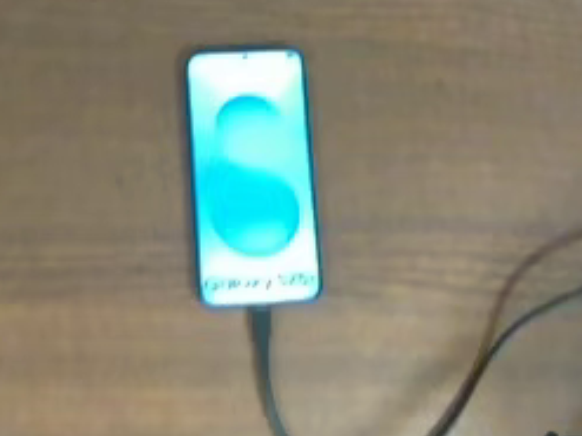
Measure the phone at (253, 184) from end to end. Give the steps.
Physical span ≈ 16.2 cm
Edges: (244, 47), (261, 303)
Apparent span = sqrt((261 - 244)^2 + (303 - 47)^2) = 257 px
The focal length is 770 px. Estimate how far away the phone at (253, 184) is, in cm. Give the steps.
Distance = focal length * physical span / apparent span = 770 * 16.2 / 257 = 48.5 cm
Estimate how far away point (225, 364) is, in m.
0.468
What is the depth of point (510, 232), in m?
0.496
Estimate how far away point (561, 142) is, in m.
0.507
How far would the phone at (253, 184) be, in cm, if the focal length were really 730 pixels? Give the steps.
Distance = focal length * physical span / apparent span = 730 * 16.2 / 257 = 46.0 cm
